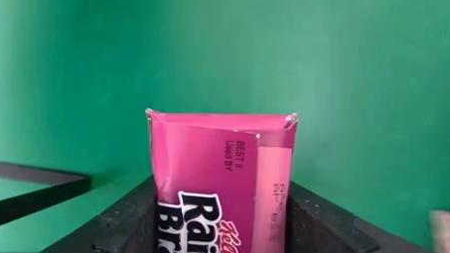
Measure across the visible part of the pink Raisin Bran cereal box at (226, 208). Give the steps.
Actual size ≈ 3.3 cm
Edges: (157, 208), (286, 208)
Size in the image = 286 - 157 = 129 px
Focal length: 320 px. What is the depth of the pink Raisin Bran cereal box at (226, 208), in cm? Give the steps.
Distance = focal length × actual size / size in the image = 320 × 3.3 / 129 = 8.2 cm
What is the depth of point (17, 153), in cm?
23.0
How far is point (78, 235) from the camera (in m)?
0.065
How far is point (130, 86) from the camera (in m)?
0.219
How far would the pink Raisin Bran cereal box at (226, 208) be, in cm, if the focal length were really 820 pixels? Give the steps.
Distance = focal length × actual size / size in the image = 820 × 3.3 / 129 = 21.0 cm
